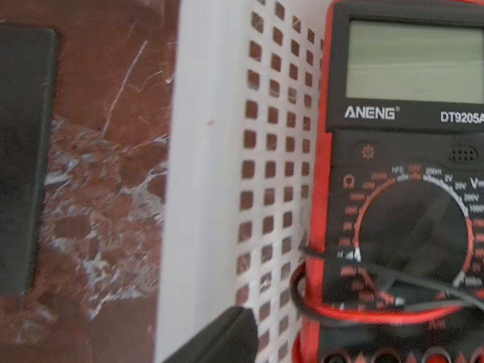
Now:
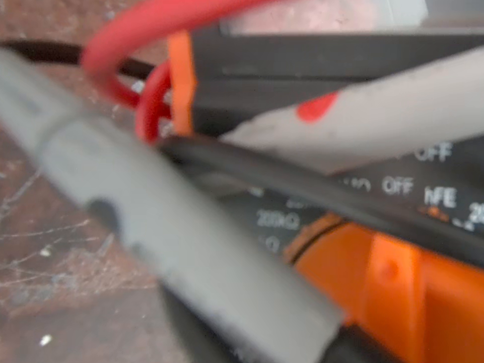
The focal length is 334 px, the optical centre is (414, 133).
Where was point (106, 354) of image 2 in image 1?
out of view
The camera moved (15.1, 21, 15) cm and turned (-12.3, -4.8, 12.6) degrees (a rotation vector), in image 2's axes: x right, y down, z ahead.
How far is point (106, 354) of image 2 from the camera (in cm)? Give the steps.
Same point in image 1: out of view, so can't triangulate
Depth by eye ≈ 10.0 cm
